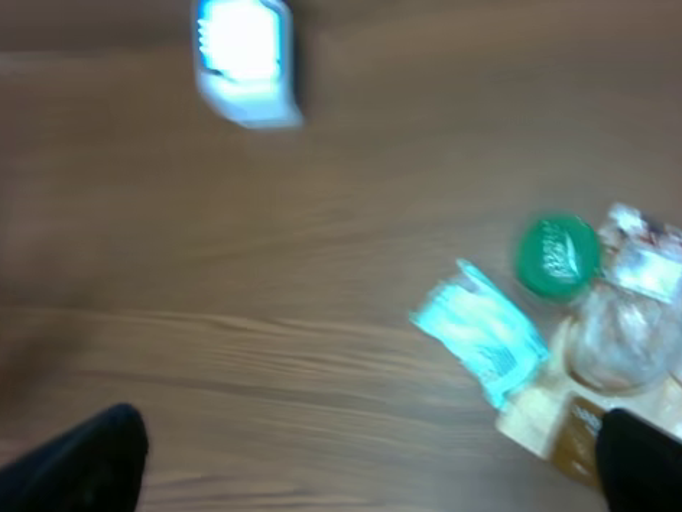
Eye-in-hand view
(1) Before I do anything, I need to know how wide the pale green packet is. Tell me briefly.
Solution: The pale green packet is roughly 6.9 cm across.
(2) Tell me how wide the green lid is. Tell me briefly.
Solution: The real width of the green lid is roughly 6.4 cm.
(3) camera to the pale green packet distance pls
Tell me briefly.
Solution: Looking through the camera, the pale green packet is about 42.1 cm away.
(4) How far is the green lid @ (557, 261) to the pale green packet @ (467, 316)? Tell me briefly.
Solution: The distance separating the green lid @ (557, 261) and the pale green packet @ (467, 316) is roughly 10.1 cm.
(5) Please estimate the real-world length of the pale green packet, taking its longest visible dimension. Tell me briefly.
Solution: The maximum extent of the pale green packet is roughly 11.4 cm.
